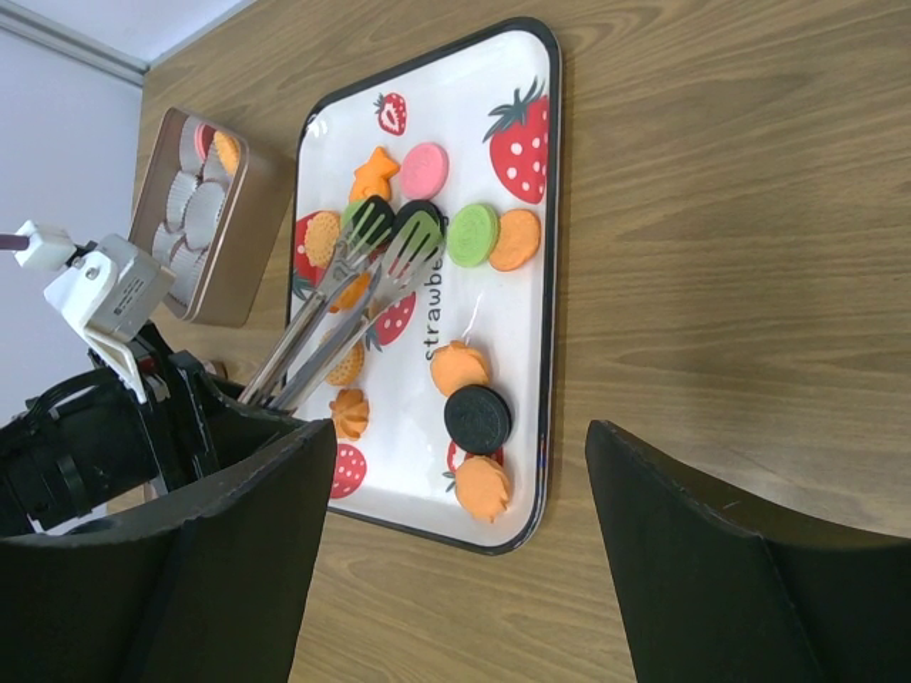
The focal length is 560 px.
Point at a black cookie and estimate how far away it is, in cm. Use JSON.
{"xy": [476, 413], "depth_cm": 35.7}
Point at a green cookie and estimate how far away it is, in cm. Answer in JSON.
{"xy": [473, 234], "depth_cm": 38.1}
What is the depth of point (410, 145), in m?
0.438
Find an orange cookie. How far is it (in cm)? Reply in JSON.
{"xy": [520, 226], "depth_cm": 36.2}
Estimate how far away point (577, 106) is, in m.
0.357
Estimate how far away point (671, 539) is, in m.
0.091
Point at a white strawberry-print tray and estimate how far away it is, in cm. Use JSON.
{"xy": [478, 98], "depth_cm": 40.1}
